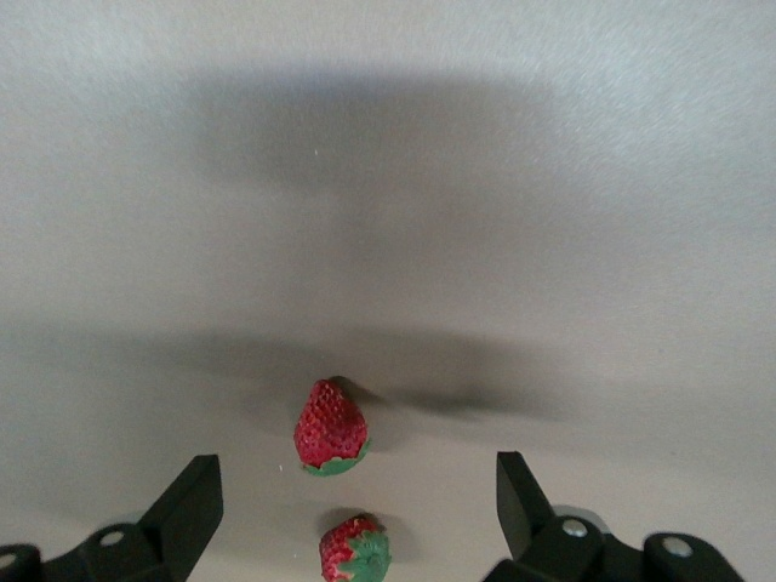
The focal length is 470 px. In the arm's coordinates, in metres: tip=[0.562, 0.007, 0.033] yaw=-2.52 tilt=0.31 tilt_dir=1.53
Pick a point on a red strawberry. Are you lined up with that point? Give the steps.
Red strawberry: pixel (330, 435)
Spot straight below the gripper: (383, 399)
Error right in the picture ≈ -0.017 m
Error up in the picture ≈ -0.004 m
Picture right, in the arm's axes = (cos(yaw), sin(yaw)) = (cos(-2.52), sin(-2.52)) = (-0.813, -0.582)
Picture up, in the arm's axes = (-sin(yaw), cos(yaw)) = (0.582, -0.813)
Move = error right * picture right + error up * picture up = -0.017 * (-0.813, -0.582) + (-0.004) * (0.582, -0.813) = (0.011, 0.013) m
Goal = tip + move = (0.562, 0.007) + (0.011, 0.013) = (0.573, 0.020) m
Length of the move = sqrt(0.011^2 + 0.013^2) = 0.017 m
Lined up (within 0.02 m)? 0.017 < 0.02, so yes
